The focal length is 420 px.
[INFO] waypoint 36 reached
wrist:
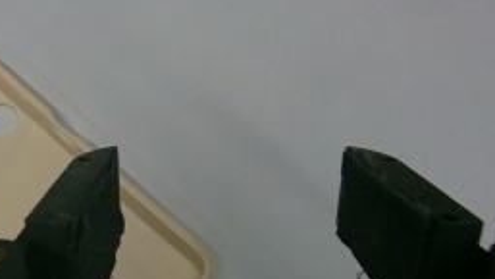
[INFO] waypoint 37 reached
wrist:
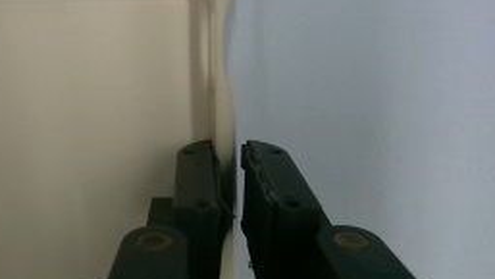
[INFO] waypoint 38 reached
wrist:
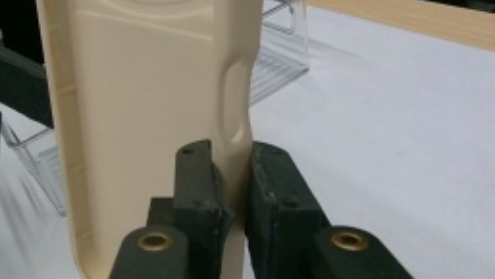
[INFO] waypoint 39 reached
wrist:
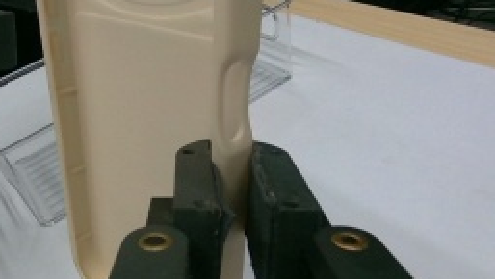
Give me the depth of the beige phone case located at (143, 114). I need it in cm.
10.0
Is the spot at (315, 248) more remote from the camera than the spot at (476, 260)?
no
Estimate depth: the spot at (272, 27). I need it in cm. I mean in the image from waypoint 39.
37.6
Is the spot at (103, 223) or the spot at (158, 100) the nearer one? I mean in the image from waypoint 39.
spot at (158, 100)
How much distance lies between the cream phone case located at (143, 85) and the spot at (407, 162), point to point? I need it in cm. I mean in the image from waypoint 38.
22.9
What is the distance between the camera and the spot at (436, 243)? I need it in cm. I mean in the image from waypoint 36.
7.3
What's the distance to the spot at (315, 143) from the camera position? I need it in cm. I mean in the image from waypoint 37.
11.9
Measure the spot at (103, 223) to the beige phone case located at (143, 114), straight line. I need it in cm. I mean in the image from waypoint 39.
6.6
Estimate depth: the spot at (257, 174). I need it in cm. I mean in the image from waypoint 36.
21.1
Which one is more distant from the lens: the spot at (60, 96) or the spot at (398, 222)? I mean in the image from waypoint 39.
spot at (398, 222)
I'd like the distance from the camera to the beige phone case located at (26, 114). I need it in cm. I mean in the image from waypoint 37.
8.0
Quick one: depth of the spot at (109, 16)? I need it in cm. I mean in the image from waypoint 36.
23.1
